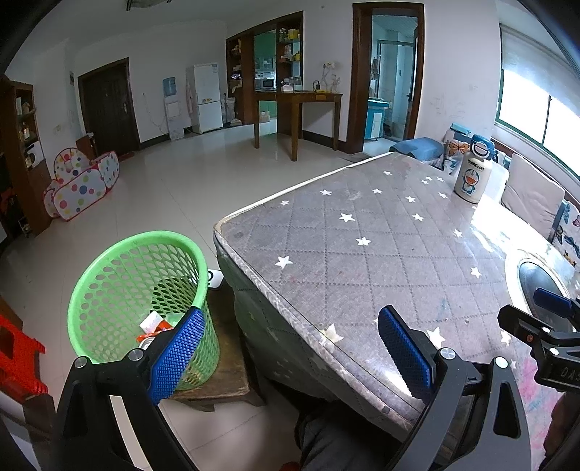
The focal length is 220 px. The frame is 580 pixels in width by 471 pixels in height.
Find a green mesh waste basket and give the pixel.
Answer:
(120, 286)

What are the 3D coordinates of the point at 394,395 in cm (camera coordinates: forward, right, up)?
(15.4, 9.6, -13.5)

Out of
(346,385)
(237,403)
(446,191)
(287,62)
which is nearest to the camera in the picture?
(346,385)

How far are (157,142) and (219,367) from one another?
181.70 inches

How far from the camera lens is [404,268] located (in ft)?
0.890

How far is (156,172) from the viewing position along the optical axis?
229.6 cm

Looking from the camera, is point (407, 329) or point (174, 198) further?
point (174, 198)

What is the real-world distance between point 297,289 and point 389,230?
187 mm

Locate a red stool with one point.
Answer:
(18,359)

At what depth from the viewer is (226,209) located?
5.266 ft

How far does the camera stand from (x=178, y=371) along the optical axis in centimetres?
7.7

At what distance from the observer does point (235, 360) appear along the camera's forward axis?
1.411 ft

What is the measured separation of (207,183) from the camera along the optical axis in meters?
1.968

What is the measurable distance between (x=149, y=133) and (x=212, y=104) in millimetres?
1376

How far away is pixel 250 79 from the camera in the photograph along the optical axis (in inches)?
137.61

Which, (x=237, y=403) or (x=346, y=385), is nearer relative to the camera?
(x=346, y=385)

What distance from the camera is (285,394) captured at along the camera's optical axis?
26.52 inches

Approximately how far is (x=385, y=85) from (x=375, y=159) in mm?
4176

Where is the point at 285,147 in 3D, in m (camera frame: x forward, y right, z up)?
(2.736, -0.059, 1.311)
